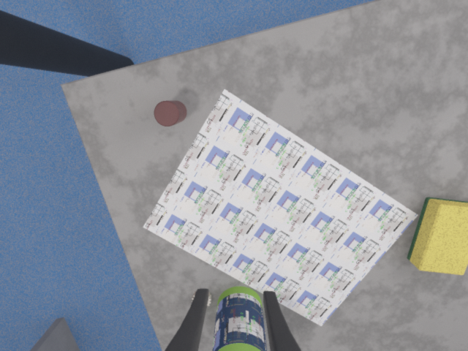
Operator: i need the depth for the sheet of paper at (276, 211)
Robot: About 37.2 centimetres.
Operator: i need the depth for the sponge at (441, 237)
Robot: About 34.6 centimetres.
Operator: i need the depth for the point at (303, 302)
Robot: About 40.8 centimetres.
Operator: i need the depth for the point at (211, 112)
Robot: About 33.9 centimetres.
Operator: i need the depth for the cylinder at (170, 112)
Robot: About 29.5 centimetres.
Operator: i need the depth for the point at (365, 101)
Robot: About 33.3 centimetres.
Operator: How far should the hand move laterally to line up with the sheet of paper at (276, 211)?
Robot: Roughly 4.9 centimetres right.
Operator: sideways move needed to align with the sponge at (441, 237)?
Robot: Best guess: 24.8 centimetres right.
